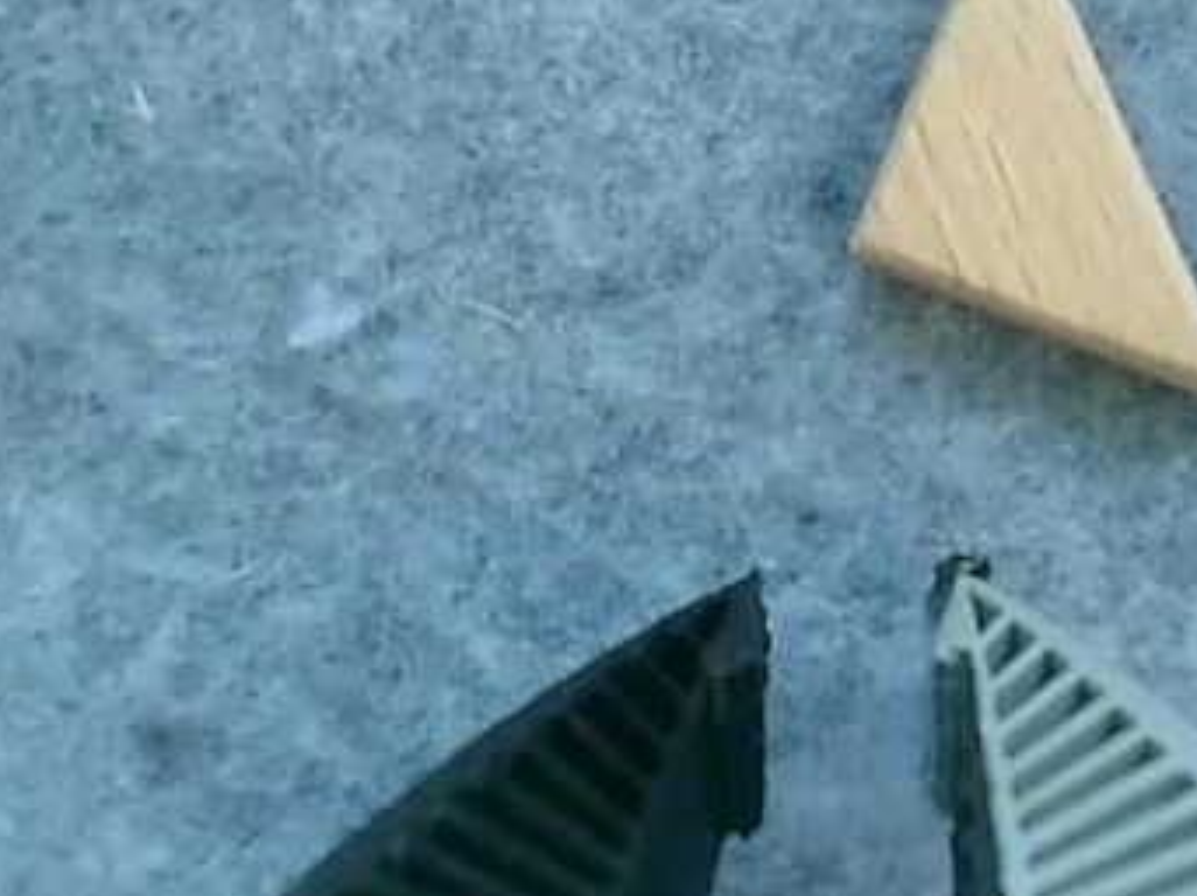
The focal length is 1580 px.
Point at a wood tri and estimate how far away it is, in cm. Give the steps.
Position in the image: (1041, 166)
Edge pixels: (858, 254), (1130, 135)
Span in the image = sqrt((1130 - 858)^2 + (254 - 135)^2) = 297 px
Real span: about 2.4 cm
Distance = focal length * real span / span in the image = 1580 * 2.4 / 297 = 12.8 cm
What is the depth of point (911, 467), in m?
0.14
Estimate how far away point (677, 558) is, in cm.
13.9
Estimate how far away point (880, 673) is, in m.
0.14
